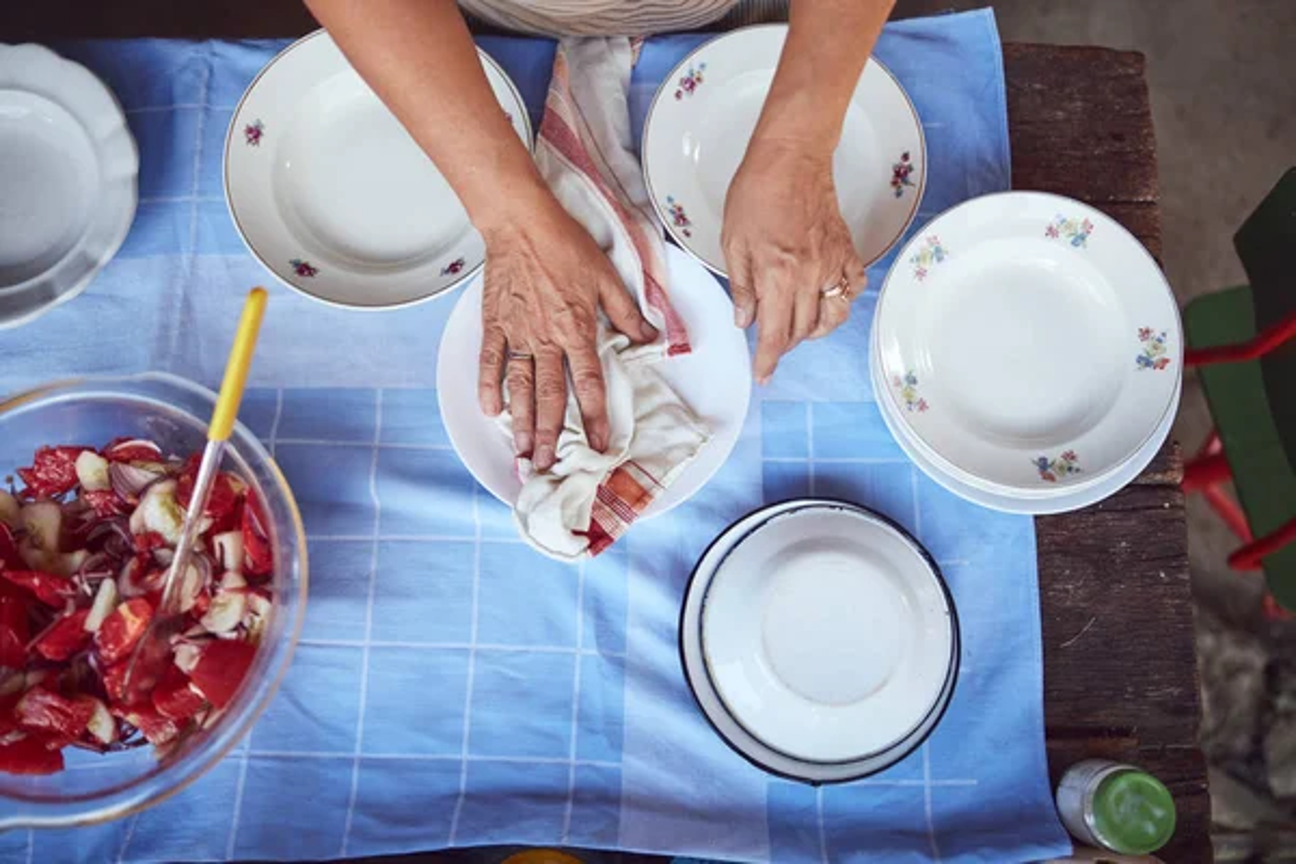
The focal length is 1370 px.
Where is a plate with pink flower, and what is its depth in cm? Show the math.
Location: (1027, 346)
Edges: (888, 275), (1165, 420)
Size in pixels = √((1165 - 888)² + (420 - 275)²) = 313 px
Physical size ≈ 24.8 cm
Depth = focal length · physical size / size in pixels = 1370 · 24.8 / 313 = 108.5 cm
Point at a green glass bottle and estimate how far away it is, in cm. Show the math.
Location: (1115, 806)
Edges: (1059, 785), (1173, 830)
Size in pixels = √((1173 - 1059)² + (830 - 785)²) = 123 px
Physical size ≈ 9.3 cm
Depth = focal length · physical size / size in pixels = 1370 · 9.3 / 123 = 103.6 cm
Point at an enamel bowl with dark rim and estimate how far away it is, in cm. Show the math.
Location: (819, 640)
Edges: (735, 523), (903, 757)
Size in pixels = √((903 - 735)² + (757 - 523)²) = 288 px
Physical size ≈ 21.7 cm
Depth = focal length · physical size / size in pixels = 1370 · 21.7 / 288 = 103.2 cm
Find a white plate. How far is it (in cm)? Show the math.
Location: (685, 374)
Edges: (441, 409), (750, 366)
Size in pixels = √((750 - 441)² + (409 - 366)²) = 312 px
Physical size ≈ 24.6 cm
Depth = focal length · physical size / size in pixels = 1370 · 24.6 / 312 = 108.0 cm
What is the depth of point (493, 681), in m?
1.086
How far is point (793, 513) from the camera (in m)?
1.065
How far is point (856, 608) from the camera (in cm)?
104.2
